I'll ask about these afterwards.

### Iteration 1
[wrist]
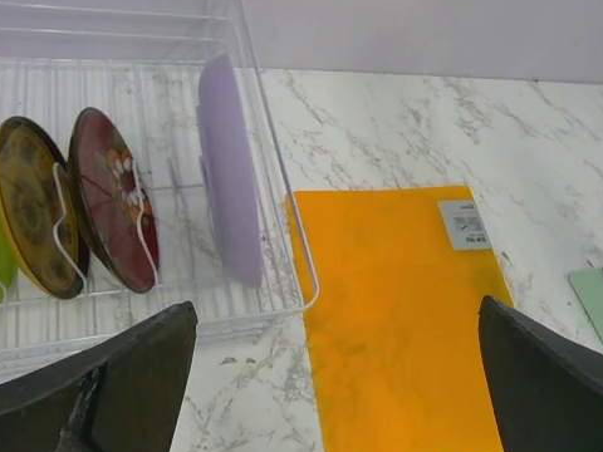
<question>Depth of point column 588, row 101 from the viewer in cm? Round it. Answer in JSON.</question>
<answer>{"value_cm": 82}</answer>

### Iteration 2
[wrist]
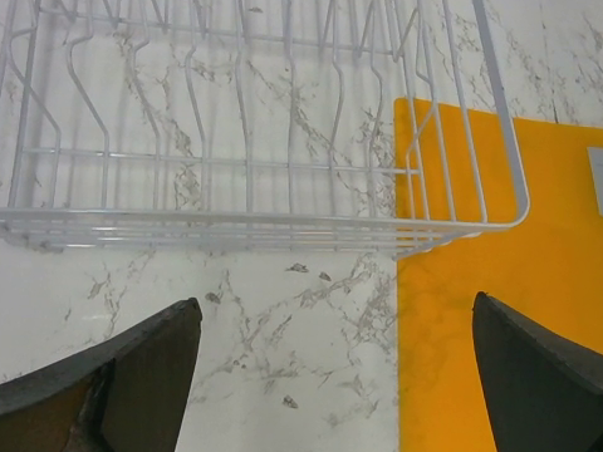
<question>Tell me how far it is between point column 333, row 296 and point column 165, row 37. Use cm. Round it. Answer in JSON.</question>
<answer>{"value_cm": 24}</answer>
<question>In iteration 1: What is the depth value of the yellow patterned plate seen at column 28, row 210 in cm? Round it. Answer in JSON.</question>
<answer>{"value_cm": 41}</answer>
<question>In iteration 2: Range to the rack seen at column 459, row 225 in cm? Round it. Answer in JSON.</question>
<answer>{"value_cm": 26}</answer>
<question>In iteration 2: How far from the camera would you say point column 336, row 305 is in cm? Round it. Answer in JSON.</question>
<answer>{"value_cm": 35}</answer>
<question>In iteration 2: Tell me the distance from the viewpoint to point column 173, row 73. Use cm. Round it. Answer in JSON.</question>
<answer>{"value_cm": 39}</answer>
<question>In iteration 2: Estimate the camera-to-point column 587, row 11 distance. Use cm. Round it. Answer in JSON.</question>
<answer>{"value_cm": 53}</answer>
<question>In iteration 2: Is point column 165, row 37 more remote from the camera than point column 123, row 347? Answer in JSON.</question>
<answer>{"value": true}</answer>
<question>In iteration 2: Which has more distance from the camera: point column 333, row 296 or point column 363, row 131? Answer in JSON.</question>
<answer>{"value": "point column 363, row 131"}</answer>
